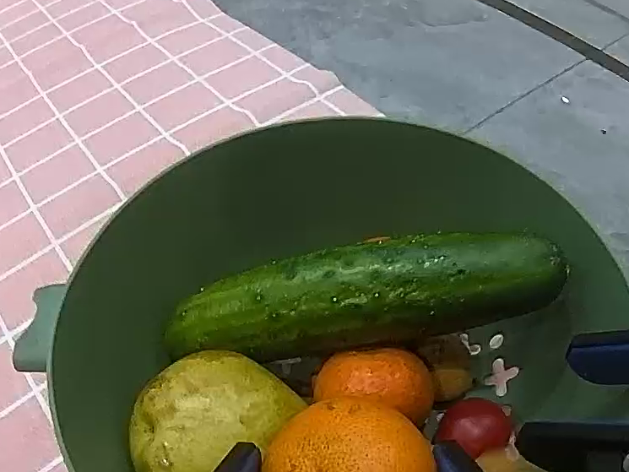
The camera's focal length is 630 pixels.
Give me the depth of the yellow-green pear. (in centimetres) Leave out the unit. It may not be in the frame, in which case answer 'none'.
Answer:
19.7
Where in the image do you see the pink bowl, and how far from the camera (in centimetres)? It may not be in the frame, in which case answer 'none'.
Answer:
none
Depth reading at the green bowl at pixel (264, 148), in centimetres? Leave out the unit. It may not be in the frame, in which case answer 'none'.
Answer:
25.3
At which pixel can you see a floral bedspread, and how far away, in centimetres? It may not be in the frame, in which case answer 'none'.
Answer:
none
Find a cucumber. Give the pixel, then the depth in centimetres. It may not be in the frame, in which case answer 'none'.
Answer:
(367, 287), 22.1 centimeters
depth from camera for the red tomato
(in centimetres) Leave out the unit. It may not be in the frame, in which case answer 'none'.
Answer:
23.9
